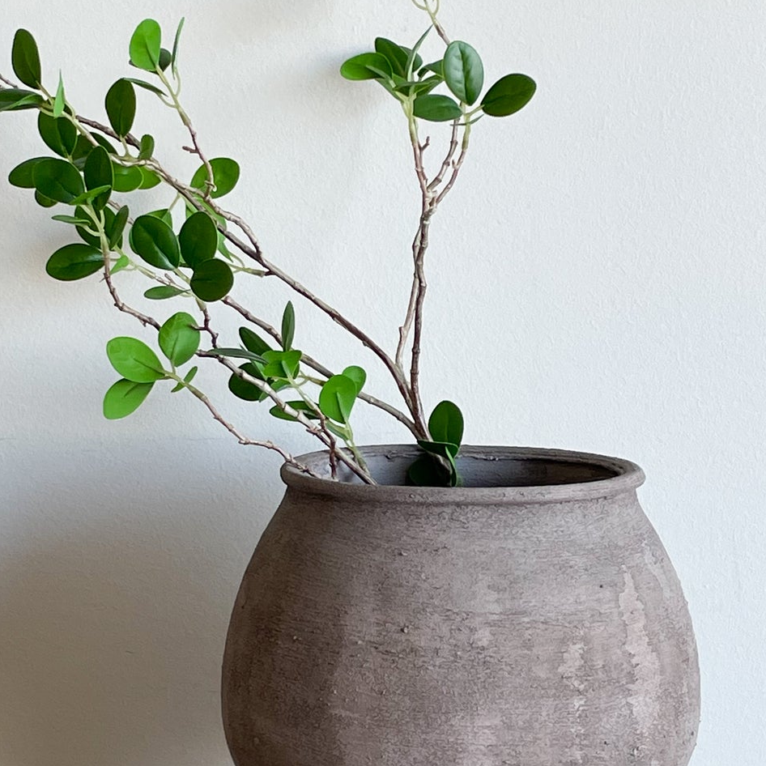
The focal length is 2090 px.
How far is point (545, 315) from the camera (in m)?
1.069
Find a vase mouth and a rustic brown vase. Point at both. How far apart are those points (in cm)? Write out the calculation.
Vase mouth: at (474, 472), depth ~ 98.7 cm
Rustic brown vase: at (461, 691), depth ~ 84.8 cm
Offset across the image ~ 8.5 cm
Depth offset = 98.7 - 84.8 = 13.9 cm
Total distance = sqrt(offset across the image**2 + depth offset**2) = sqrt(8.5**2 + 13.9**2) = 16.3 cm
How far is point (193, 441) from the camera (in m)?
1.092
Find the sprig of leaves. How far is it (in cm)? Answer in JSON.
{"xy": [202, 224], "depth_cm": 90.4}
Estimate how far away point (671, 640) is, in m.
0.890
